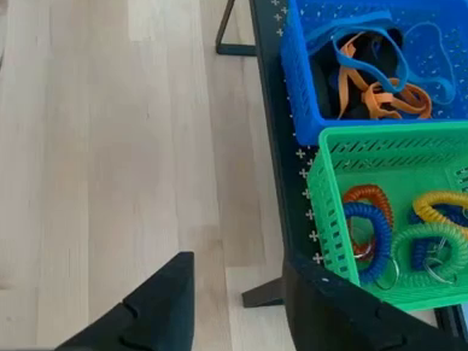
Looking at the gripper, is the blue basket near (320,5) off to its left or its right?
right
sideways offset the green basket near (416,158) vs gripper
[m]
right by 0.147
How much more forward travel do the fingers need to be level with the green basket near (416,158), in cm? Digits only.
19.2
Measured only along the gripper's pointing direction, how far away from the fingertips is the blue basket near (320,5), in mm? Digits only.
229
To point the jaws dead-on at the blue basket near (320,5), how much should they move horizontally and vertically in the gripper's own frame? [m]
right by 0.073, up by 0.091
